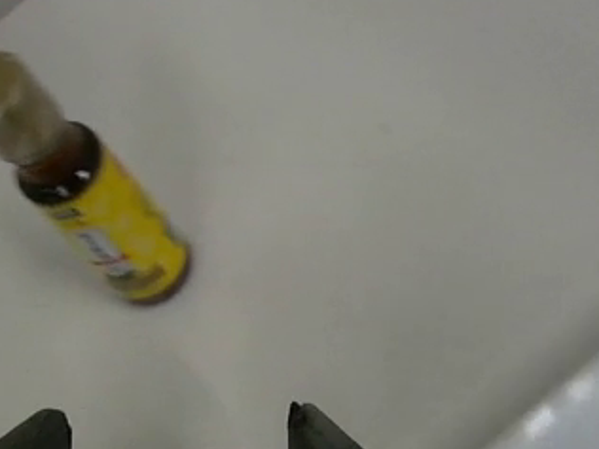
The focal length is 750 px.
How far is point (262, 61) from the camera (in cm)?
40.3
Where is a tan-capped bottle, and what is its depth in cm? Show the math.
Pixel: (69, 173)
Edges: (40, 209), (105, 148)
Span in pixels = √((105 - 40)² + (209 - 148)²) = 89 px
Actual span ≈ 3.4 cm
Depth = focal length · actual span / span in pixels = 750 · 3.4 / 89 = 28.7 cm
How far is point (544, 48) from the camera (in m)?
0.353
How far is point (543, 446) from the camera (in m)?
0.291
